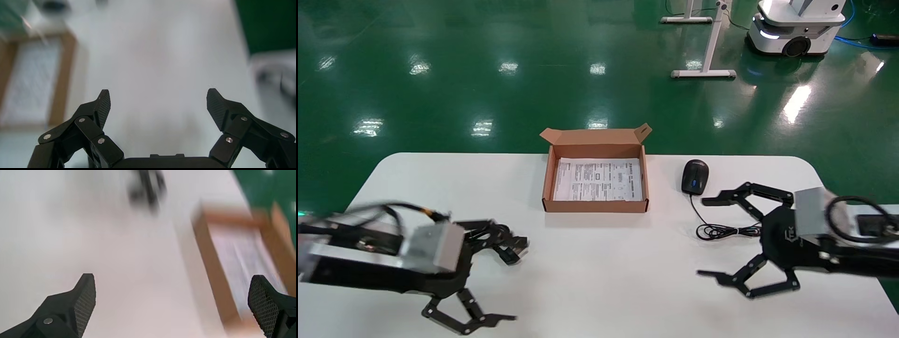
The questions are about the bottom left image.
- the surface at (193,329) depth (from camera): 38 cm
- the surface at (158,289) distance from viewpoint: 41 cm
- depth of the surface at (148,331): 37 cm
- the surface at (195,293) depth from viewpoint: 42 cm
- range the surface at (203,332) to the surface at (52,250): 28 cm
